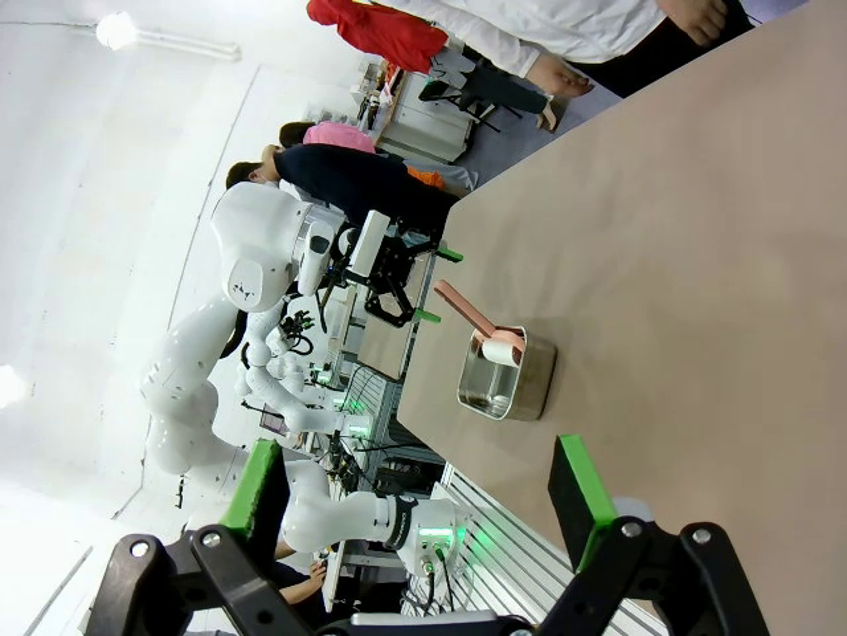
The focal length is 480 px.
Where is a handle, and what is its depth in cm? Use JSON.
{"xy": [457, 301], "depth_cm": 65.4}
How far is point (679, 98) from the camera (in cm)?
47.8
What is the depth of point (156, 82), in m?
3.436
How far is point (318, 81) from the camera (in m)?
3.980
